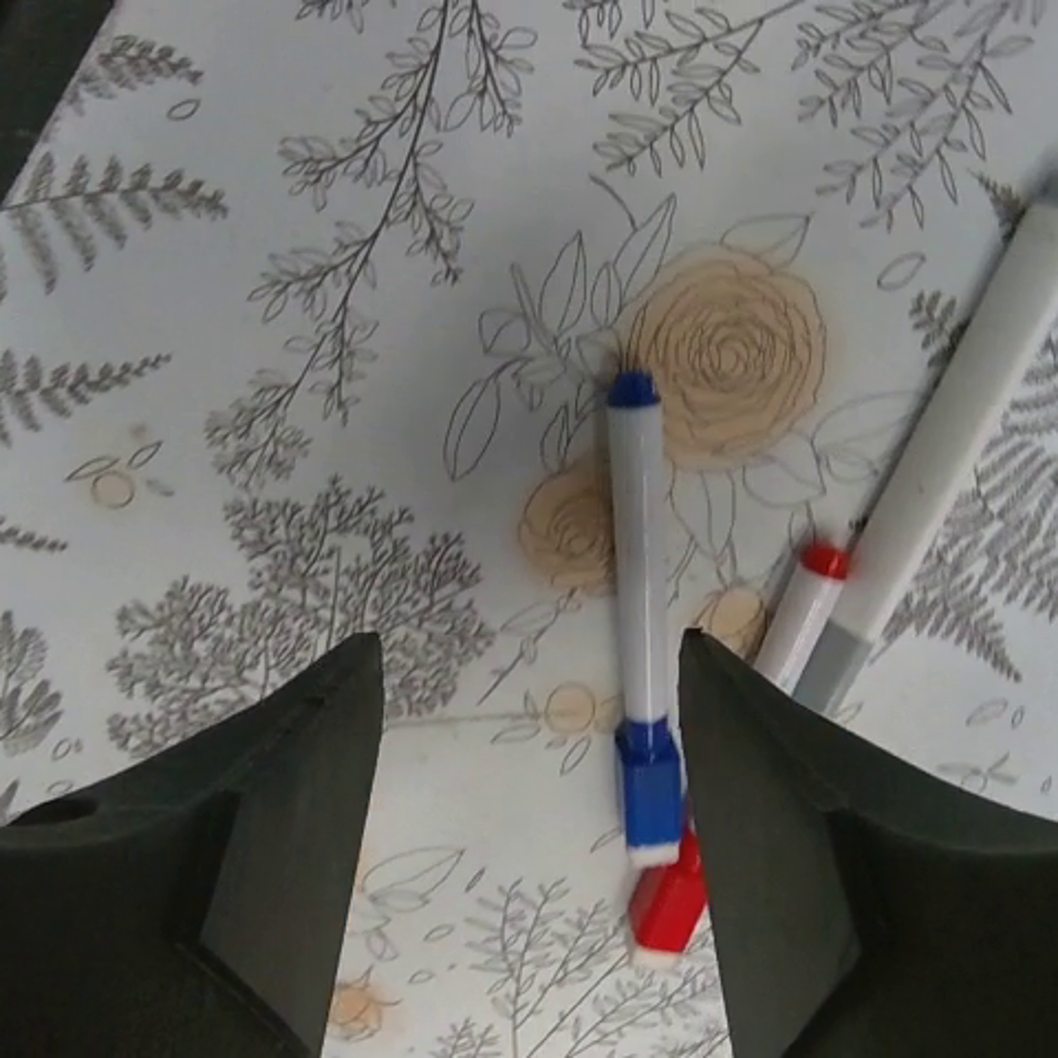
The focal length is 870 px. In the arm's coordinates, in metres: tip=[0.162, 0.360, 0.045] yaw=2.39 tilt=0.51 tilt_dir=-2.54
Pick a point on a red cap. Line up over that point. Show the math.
Red cap: at (666, 902)
Where the gripper would land: (515, 582)
Error right in the image: about 0.033 m
Error up in the image: about -0.078 m
Image right, in the arm's axes = (cos(yaw), sin(yaw)) = (cos(2.39), sin(2.39)) = (-0.731, 0.683)
Image up, in the arm's axes = (-sin(yaw), cos(yaw)) = (-0.683, -0.731)
Move = error right * image right + error up * image up = 0.033 * (-0.731, 0.683) + (-0.078) * (-0.683, -0.731) = (0.029, 0.080) m
New position = tip + move = (0.162, 0.360) + (0.029, 0.080) = (0.191, 0.440) m
Length of the move = sqrt(0.029^2 + 0.080^2) = 0.085 m
Lined up to begin with (within 0.02 m)? 0.085 >= 0.02, so no
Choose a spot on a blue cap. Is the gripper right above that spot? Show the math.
Blue cap: at (649, 754)
Where the gripper would land: (515, 582)
Error right in the image: about 0.027 m
Error up in the image: about -0.036 m
Image right, in the arm's axes = (cos(yaw), sin(yaw)) = (cos(2.39), sin(2.39)) = (-0.731, 0.683)
Image up, in the arm's axes = (-sin(yaw), cos(yaw)) = (-0.683, -0.731)
Move = error right * image right + error up * image up = 0.027 * (-0.731, 0.683) + (-0.036) * (-0.683, -0.731) = (0.005, 0.045) m
New position = tip + move = (0.162, 0.360) + (0.005, 0.045) = (0.167, 0.405) m
Length of the move = sqrt(0.005^2 + 0.045^2) = 0.045 m
Lined up (within 0.02 m)? 0.045 >= 0.02, so no
